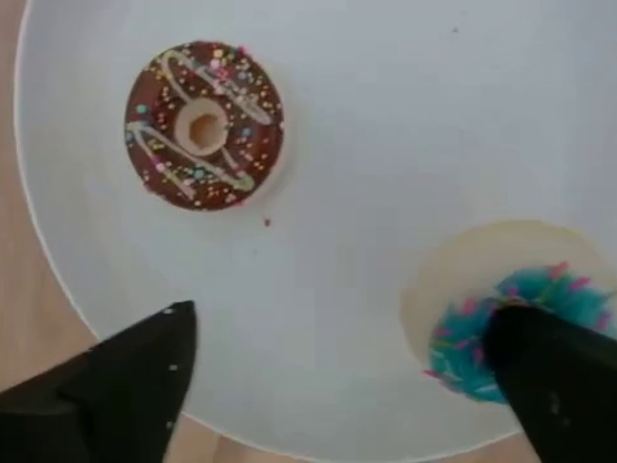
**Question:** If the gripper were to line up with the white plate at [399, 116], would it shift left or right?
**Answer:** right

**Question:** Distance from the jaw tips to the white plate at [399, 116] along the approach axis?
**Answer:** roughly 3.7 cm

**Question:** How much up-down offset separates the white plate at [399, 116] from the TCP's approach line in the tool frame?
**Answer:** up by 4.6 cm

